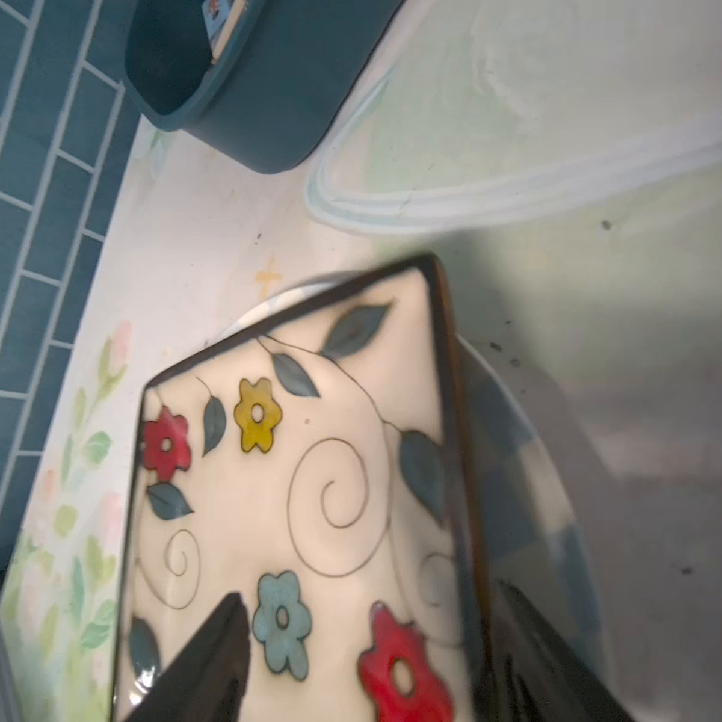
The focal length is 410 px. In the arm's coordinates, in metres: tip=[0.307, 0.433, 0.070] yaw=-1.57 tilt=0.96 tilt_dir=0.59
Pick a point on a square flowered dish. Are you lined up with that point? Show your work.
Square flowered dish: pixel (304, 487)
Where the gripper would land if lowered vertically: (428, 585)
Offset right in the image ≈ -0.053 m
Offset up in the image ≈ 0.026 m
Image right, in the arm's axes = (cos(yaw), sin(yaw)) = (cos(-1.57), sin(-1.57)) = (0.001, -1.000)
Image up, in the arm's axes = (-sin(yaw), cos(yaw)) = (1.000, 0.001)
Move = offset right × image right + offset up × image up = -0.053 × (0.001, -1.000) + 0.026 × (1.000, 0.001) = (0.026, 0.053) m
New position = tip + move = (0.307, 0.433) + (0.026, 0.053) = (0.333, 0.486) m
Distance to move = √(0.026² + 0.053²) = 0.059 m
Lined up (within 0.02 m)? 0.059 ≥ 0.02, so no
